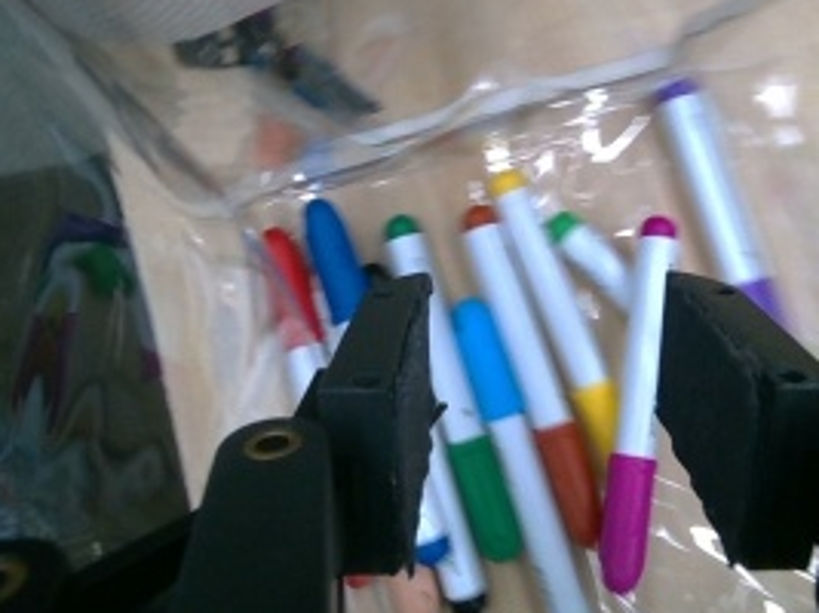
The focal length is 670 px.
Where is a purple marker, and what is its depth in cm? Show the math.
Pixel: (633, 461)
Edge pixels: (618, 593), (659, 218)
Size in pixels = √((659 - 618)² + (593 - 218)²) = 377 px
Real size ≈ 14.1 cm
Distance from the camera = focal length × real size / size in pixels = 670 × 14.1 / 377 = 25.1 cm
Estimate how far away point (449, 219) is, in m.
0.270
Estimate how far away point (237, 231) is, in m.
0.262
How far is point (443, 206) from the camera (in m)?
0.270
